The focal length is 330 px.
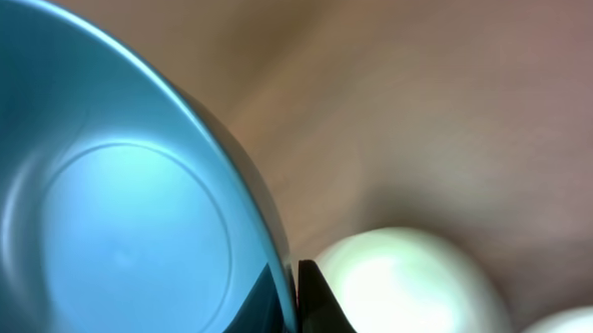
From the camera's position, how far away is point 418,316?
34.2 centimetres

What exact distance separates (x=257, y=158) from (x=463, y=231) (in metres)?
0.295

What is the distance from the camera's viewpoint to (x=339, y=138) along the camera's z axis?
42.8 centimetres

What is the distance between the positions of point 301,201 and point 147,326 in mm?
318

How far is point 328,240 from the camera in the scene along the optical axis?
414mm

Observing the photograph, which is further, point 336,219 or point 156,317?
point 336,219

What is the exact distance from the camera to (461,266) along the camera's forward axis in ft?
1.078

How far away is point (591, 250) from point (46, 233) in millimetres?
385

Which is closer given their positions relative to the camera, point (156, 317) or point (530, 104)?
point (156, 317)

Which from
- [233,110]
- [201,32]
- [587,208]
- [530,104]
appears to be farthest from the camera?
[233,110]

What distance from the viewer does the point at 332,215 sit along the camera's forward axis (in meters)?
0.416

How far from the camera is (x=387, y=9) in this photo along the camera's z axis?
1.374 feet

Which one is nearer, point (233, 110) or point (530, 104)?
point (530, 104)

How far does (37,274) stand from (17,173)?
4.5 centimetres

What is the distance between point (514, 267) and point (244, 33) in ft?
1.409

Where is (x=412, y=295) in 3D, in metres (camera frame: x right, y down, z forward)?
(0.123, 0.137, 0.349)

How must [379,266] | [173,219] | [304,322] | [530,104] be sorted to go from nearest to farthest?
[304,322] < [173,219] < [530,104] < [379,266]

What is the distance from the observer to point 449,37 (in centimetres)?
37.0

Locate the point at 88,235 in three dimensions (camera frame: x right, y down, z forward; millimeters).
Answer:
(-89, 29, 136)

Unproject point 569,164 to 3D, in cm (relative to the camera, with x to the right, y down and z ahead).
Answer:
(24.4, -0.2, 29.4)

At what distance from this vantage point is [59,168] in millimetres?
134

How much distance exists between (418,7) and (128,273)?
1.369 ft

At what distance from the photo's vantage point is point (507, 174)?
1.047ft
